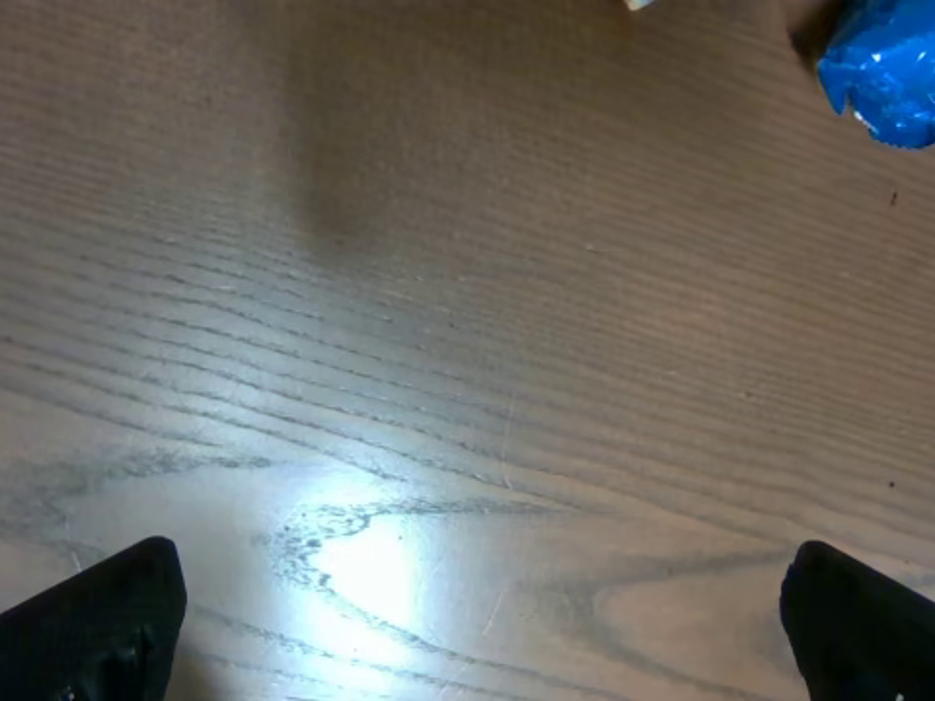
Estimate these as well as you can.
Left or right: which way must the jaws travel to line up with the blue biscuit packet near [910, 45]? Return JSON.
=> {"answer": "right"}
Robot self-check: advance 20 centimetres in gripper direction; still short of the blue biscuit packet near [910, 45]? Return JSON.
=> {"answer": false}
